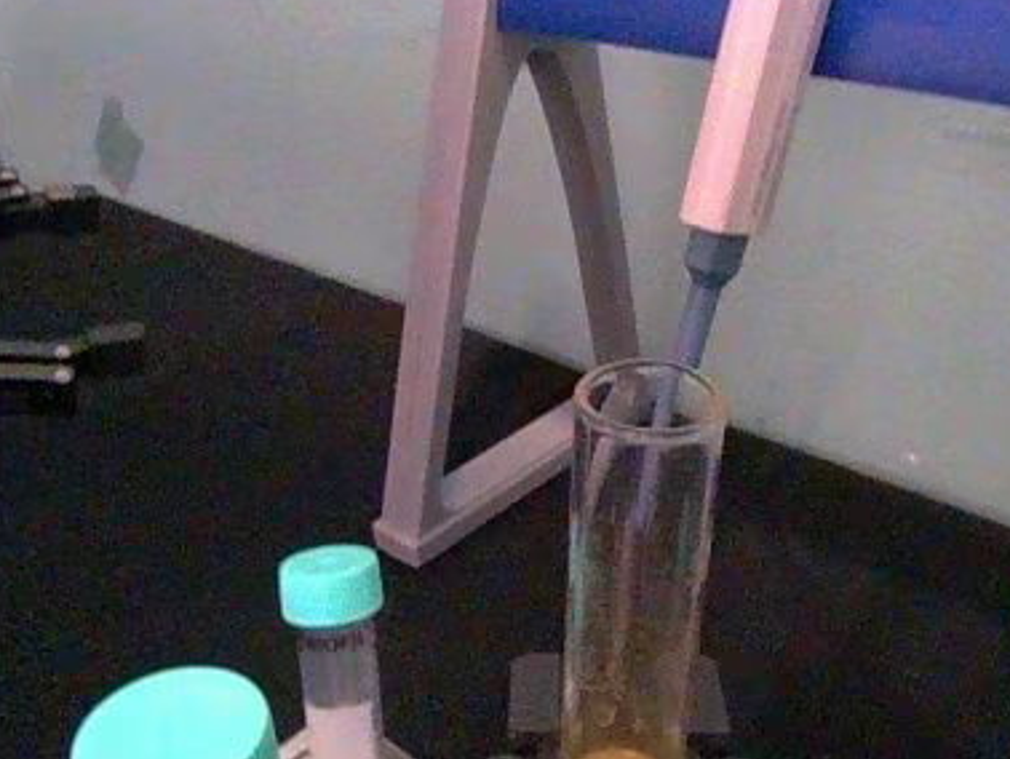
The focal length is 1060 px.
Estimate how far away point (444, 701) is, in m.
0.36
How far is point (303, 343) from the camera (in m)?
0.60
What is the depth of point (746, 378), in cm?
50.8
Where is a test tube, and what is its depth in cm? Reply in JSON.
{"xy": [615, 754], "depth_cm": 13.1}
